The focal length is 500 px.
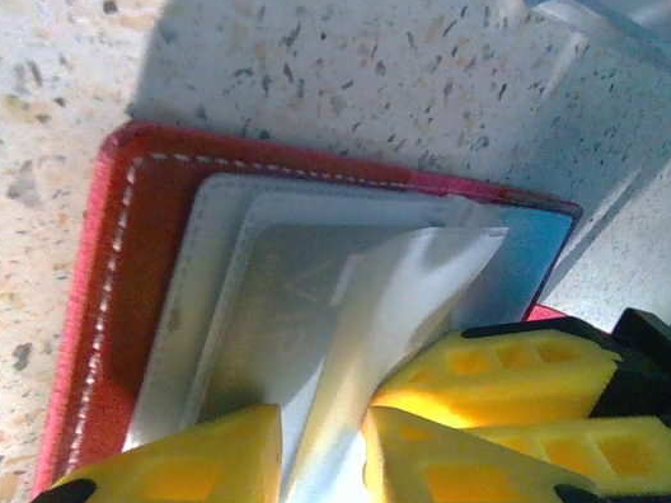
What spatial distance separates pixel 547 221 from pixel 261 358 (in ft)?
0.32

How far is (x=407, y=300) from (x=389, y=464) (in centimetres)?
5.0

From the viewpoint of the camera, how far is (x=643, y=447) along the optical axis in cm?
10.3

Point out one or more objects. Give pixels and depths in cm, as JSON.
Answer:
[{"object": "whitish flexible inner sheet", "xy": [398, 288], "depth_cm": 10.8}]

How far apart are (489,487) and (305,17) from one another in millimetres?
70

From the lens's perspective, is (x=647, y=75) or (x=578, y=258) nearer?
(x=647, y=75)

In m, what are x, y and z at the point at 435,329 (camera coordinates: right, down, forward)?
(0.027, 0.021, 0.134)

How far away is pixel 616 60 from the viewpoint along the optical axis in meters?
0.14

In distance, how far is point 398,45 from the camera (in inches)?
3.27

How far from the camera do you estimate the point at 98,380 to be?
0.225 ft

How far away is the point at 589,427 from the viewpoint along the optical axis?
0.354 feet

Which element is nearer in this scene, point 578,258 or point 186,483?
point 186,483

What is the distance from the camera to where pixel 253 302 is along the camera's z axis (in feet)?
0.27

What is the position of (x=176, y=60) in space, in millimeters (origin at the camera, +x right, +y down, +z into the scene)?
(-20, -23, 59)

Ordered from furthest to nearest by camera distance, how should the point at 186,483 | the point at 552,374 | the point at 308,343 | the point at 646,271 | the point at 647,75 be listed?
the point at 646,271
the point at 647,75
the point at 552,374
the point at 308,343
the point at 186,483

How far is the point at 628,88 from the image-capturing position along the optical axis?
157mm

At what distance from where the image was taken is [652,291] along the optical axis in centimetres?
37.7

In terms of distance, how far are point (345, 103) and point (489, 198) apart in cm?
5.4
